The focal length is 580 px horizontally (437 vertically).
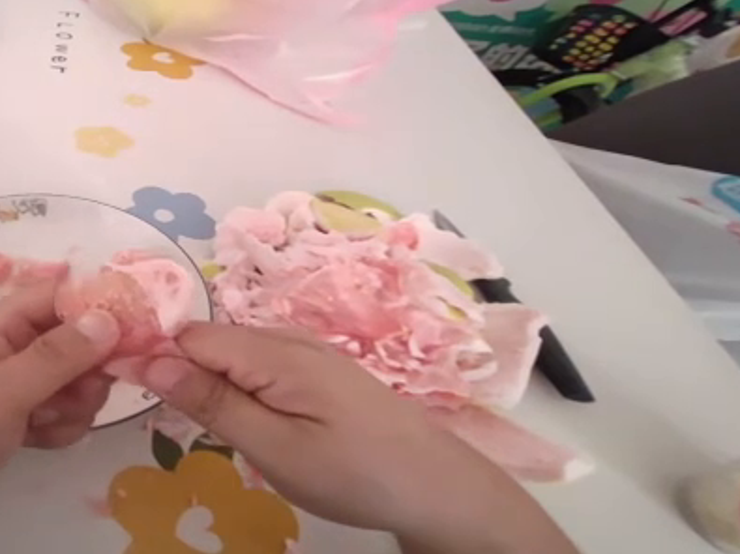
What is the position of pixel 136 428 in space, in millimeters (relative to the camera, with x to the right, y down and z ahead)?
(-119, 118, 339)

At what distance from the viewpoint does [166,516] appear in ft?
1.06

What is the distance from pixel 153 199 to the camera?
452 millimetres

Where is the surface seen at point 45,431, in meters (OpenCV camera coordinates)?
(-0.121, 0.091, 0.232)

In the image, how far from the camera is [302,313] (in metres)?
0.38

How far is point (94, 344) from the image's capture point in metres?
0.21

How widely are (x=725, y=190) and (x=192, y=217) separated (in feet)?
2.17

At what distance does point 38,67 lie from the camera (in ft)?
1.60

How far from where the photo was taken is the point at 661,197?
91.8 centimetres

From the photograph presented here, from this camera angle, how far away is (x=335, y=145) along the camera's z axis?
57.7 centimetres

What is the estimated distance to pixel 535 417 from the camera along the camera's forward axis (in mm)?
474

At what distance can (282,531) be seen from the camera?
1.146 ft

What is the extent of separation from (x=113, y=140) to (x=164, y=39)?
0.17m

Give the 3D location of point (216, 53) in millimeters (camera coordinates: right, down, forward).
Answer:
(-113, -273, 532)
